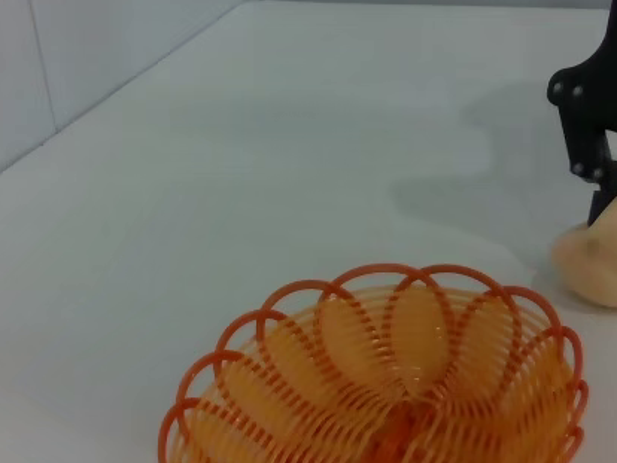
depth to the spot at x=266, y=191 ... 51.9 cm
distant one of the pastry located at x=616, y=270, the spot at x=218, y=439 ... the pastry located at x=616, y=270
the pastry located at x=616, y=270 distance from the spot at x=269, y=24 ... 48.3 cm
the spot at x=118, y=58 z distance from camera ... 66.2 cm
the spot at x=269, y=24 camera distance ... 80.3 cm
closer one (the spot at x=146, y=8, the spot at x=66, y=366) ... the spot at x=66, y=366
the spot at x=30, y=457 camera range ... 33.3 cm
